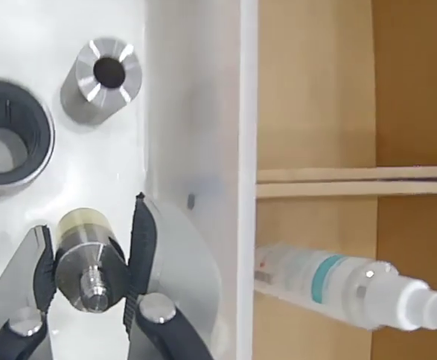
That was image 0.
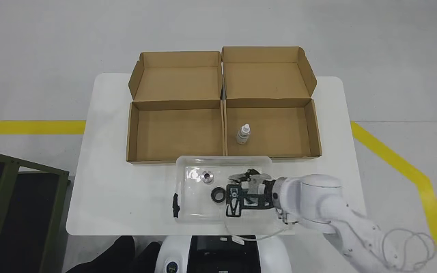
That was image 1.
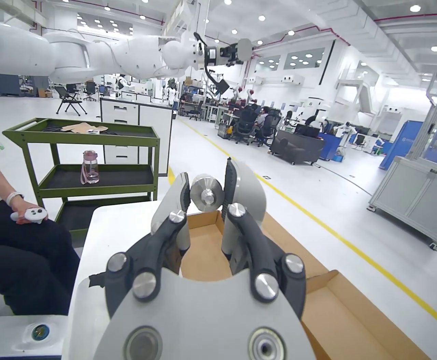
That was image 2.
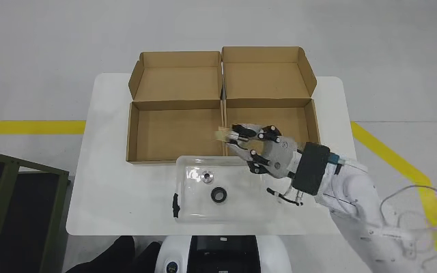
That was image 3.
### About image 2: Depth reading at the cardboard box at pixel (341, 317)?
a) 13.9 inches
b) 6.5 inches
a)

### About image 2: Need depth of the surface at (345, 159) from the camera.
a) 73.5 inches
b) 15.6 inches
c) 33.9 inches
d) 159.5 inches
d)

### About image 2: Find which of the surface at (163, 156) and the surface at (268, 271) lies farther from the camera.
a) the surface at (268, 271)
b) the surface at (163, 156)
b)

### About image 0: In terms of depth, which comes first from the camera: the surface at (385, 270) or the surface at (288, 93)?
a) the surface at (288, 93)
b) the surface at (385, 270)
b)

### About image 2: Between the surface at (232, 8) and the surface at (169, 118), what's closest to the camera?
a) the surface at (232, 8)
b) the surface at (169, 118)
b)

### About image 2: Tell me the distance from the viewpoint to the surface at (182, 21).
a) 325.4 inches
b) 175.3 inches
b)

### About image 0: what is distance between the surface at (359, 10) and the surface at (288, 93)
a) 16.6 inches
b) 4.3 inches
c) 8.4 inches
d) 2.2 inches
b)

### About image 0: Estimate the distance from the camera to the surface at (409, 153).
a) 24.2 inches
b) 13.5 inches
b)

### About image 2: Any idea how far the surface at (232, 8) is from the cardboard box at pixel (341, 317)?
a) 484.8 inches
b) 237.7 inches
b)

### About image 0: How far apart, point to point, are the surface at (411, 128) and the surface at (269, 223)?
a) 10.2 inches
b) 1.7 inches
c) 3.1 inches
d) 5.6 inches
d)

